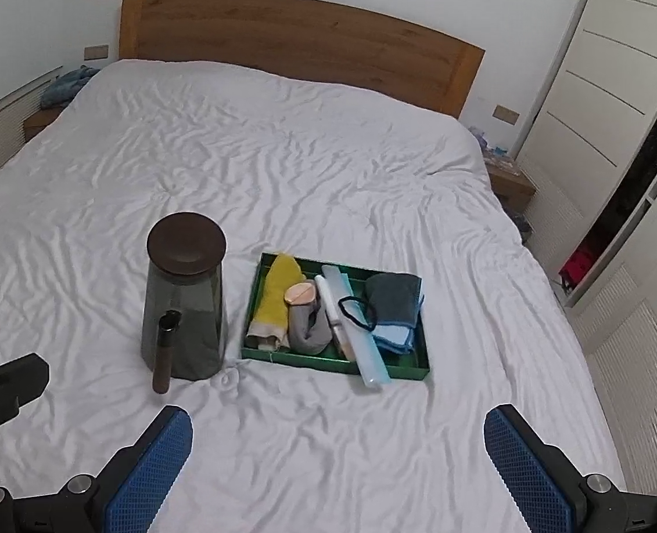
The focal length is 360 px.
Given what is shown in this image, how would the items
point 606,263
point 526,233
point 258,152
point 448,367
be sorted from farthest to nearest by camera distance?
point 526,233 → point 606,263 → point 258,152 → point 448,367

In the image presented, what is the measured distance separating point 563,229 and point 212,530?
1.84 meters

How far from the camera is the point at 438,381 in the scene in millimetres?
586

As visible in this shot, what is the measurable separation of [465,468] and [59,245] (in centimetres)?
88.2

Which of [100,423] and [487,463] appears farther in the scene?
[487,463]

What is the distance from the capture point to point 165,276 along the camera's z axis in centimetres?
38.8

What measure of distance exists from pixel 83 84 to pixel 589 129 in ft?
8.05

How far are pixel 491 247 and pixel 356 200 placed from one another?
0.39 m

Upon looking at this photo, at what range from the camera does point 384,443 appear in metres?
0.49

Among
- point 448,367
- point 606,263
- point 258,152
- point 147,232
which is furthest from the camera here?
point 606,263

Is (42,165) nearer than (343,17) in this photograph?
Yes

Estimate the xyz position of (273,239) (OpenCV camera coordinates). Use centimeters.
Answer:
(-11.7, -5.9, 77.2)

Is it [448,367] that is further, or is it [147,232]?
[147,232]

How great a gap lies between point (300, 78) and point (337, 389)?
5.123 ft

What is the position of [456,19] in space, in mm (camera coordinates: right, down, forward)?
(606, -1231, 1401)

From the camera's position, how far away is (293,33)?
146.4 centimetres

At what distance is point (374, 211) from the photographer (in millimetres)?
929

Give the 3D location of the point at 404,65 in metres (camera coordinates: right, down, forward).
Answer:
(0.362, -0.995, 1.569)

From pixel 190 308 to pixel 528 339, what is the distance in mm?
674

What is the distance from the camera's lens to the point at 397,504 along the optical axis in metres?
0.42

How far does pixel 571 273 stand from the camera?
153.6 cm

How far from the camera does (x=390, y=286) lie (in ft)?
2.21

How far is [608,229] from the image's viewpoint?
4.431 ft
